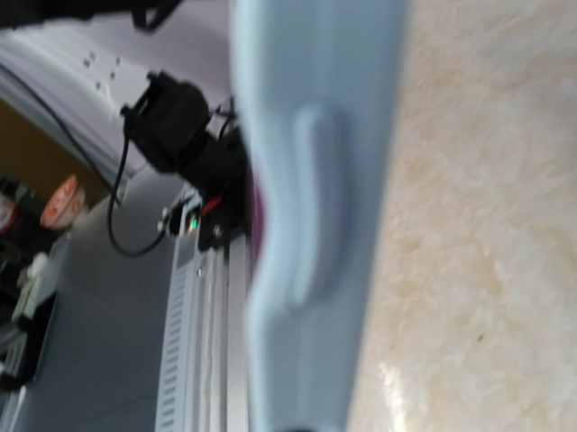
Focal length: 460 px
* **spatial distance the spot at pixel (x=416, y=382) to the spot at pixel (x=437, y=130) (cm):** 21.8
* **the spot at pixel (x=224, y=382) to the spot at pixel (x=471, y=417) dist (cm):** 20.9
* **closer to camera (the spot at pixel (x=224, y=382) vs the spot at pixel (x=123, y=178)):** spot at pixel (x=224, y=382)
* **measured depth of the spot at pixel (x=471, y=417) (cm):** 23.6
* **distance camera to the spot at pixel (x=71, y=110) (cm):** 70.4
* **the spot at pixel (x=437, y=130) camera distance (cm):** 38.4
